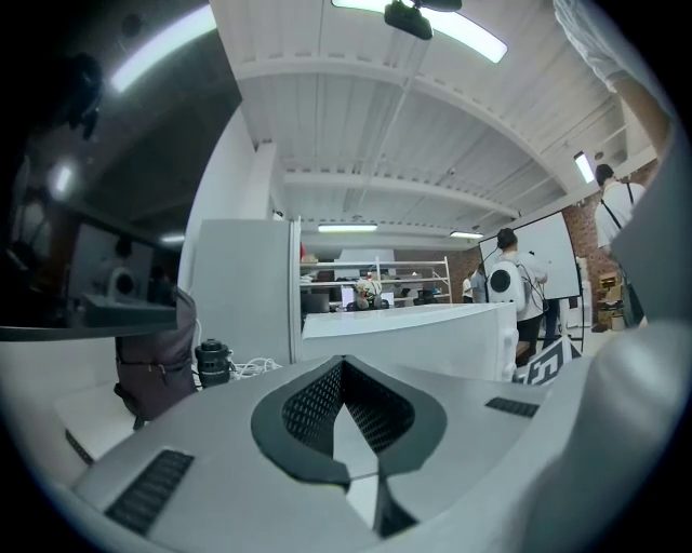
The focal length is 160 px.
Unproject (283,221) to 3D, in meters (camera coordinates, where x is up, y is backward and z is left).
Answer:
(0.281, -0.828, 0.320)

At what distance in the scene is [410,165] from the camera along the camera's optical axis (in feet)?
6.876

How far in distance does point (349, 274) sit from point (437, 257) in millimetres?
2706

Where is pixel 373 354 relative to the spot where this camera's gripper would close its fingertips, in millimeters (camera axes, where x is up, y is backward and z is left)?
(-49, -82, -30)

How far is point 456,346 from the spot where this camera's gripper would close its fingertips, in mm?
223

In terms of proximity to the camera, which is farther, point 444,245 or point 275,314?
point 444,245

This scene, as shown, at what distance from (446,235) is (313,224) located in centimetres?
380.5

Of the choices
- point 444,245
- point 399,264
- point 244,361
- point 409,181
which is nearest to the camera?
point 244,361

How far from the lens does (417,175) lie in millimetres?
2306

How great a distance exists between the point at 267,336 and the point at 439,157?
2916 millimetres

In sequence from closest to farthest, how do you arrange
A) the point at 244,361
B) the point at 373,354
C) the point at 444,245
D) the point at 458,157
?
the point at 373,354 → the point at 244,361 → the point at 458,157 → the point at 444,245

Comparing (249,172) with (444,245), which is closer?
(249,172)

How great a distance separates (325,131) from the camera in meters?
1.518

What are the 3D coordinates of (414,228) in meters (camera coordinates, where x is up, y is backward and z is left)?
(1.218, -4.051, -1.906)

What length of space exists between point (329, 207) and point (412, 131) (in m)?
2.052

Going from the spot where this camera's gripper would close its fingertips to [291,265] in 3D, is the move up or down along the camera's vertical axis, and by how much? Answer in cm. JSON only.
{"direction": "up", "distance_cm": 9.8}

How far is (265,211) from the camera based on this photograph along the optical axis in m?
1.392

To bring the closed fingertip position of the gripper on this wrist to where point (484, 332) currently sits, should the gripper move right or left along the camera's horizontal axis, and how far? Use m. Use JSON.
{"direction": "right", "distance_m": 0.255}

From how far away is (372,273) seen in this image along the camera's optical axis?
375.3 centimetres

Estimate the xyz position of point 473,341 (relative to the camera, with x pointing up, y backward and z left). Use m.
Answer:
(-0.121, -0.230, -0.229)

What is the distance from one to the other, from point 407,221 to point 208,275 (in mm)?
4236

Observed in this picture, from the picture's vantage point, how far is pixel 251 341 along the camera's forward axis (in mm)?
685

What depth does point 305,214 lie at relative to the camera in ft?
11.001

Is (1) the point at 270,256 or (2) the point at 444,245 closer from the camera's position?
(1) the point at 270,256

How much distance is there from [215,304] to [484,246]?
291.5 cm

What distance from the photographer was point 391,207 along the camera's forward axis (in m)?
3.273

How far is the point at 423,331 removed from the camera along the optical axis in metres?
0.215
